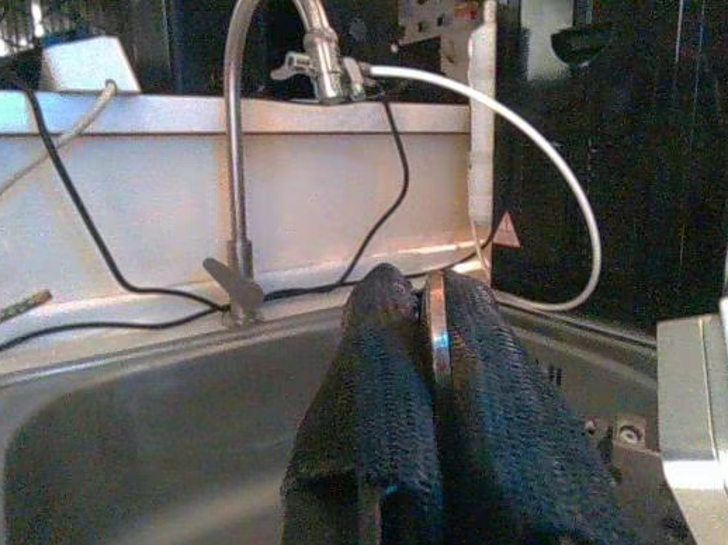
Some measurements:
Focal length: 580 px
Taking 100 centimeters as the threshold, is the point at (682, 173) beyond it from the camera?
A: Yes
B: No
B
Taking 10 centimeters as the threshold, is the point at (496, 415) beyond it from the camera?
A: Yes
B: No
B
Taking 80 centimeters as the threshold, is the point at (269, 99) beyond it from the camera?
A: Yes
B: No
B
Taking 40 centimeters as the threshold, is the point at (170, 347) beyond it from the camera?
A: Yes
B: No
A
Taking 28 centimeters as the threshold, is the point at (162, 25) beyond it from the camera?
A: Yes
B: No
A
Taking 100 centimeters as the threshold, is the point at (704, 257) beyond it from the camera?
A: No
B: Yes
A
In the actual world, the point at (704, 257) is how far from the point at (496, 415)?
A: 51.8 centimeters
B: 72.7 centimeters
A
